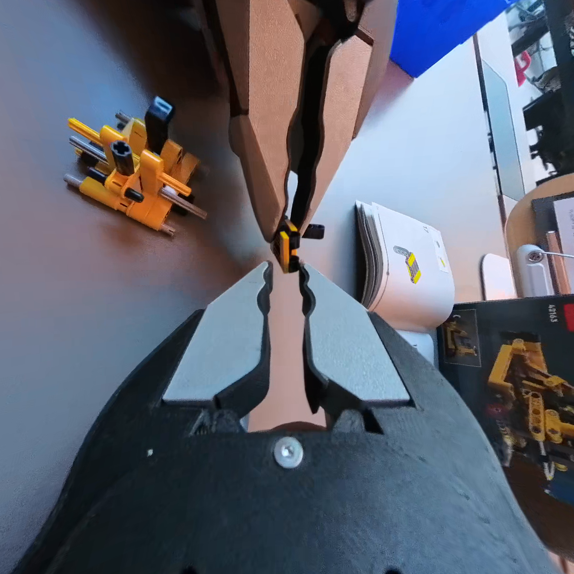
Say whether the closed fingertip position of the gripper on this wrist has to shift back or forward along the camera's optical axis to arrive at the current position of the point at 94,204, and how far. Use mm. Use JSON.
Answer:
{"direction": "back", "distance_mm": 20}

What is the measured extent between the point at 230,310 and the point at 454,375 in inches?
9.76

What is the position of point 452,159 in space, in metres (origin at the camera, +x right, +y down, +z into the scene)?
(0.226, -0.175, 0.330)

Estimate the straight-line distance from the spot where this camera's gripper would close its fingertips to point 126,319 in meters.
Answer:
0.10

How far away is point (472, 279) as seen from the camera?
31.1cm

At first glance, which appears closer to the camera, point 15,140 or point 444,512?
point 444,512

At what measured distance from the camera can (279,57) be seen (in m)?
0.10

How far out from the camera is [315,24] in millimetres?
114

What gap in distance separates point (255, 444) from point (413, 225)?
0.776ft

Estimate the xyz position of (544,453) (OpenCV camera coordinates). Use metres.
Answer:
(0.185, 0.120, 0.173)

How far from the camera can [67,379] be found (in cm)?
11.7

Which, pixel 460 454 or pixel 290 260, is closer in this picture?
pixel 460 454

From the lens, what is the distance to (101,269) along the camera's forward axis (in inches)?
5.12

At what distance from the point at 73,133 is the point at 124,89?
0.141 ft

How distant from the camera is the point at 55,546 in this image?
0.04 m

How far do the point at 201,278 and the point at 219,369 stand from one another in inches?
3.71

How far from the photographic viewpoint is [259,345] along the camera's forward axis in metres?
0.08

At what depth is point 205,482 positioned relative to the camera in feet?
0.15

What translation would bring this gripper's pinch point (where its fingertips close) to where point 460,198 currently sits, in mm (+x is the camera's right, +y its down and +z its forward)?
(235, -106, 173)

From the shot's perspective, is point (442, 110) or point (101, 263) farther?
point (442, 110)

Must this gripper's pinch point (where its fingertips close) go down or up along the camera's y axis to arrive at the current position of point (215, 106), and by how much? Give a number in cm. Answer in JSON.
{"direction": "up", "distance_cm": 11.7}

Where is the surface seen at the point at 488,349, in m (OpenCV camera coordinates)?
(0.180, 0.056, 0.215)

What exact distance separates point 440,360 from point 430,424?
0.23 metres

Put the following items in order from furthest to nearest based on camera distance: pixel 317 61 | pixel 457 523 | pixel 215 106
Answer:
1. pixel 215 106
2. pixel 317 61
3. pixel 457 523

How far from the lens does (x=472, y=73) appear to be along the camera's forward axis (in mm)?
401

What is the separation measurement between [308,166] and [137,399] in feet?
0.42

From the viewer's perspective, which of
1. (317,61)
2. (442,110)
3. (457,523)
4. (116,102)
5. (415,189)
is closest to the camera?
(457,523)
